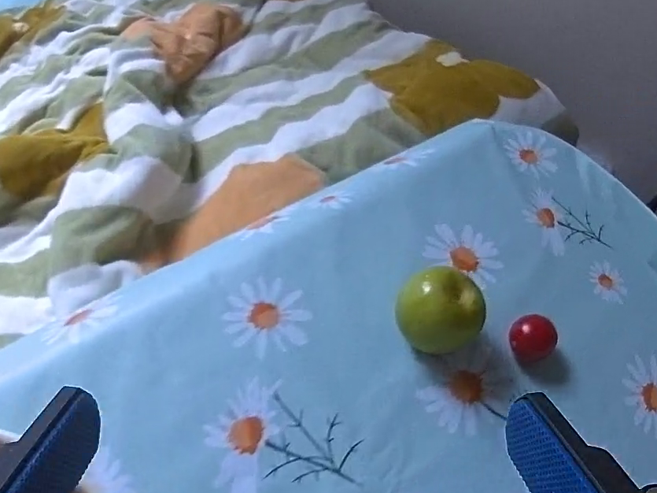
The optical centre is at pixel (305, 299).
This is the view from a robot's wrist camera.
> Camera-frame coordinates of the green apple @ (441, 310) (x right, y down, z forward), in centimetres?
(7.4, 3.0, 25.4)
